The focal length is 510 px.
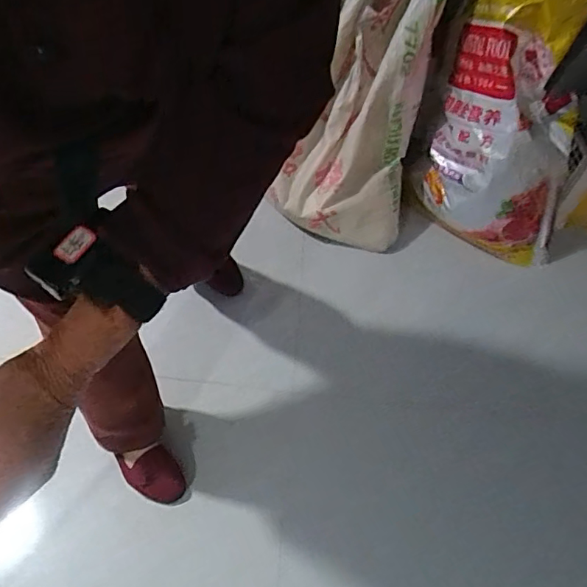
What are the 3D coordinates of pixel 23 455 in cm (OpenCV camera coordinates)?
(-16.0, 9.6, 29.4)

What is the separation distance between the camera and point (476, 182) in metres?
1.252

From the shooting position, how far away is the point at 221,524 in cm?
97.2

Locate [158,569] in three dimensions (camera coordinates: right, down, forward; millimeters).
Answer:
(-249, 509, 930)

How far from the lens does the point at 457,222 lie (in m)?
1.335

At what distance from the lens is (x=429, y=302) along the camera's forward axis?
4.506ft

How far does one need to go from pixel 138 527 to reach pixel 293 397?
397 mm

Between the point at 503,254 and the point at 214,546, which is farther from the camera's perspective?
the point at 503,254

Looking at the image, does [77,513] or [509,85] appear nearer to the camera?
[77,513]

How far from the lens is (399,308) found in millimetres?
1364

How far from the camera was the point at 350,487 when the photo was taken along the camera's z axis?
3.275 feet

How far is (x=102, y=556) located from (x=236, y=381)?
41.5cm

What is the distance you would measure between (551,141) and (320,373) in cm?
73.3

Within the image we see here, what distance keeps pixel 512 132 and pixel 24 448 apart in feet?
3.906

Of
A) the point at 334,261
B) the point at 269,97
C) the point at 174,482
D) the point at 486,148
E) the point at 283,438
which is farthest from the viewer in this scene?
the point at 334,261

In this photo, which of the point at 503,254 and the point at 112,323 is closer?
the point at 112,323

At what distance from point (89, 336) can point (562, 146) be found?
3.845 ft

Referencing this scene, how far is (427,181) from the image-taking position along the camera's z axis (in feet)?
4.404

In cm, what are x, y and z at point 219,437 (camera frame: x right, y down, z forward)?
(-15.4, 30.1, 105.3)

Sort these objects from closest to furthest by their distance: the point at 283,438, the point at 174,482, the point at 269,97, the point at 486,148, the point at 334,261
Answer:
the point at 269,97 < the point at 174,482 < the point at 283,438 < the point at 486,148 < the point at 334,261

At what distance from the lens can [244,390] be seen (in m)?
1.104

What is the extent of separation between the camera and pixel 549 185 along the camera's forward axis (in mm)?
1251

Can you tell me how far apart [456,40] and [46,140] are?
1.231 m
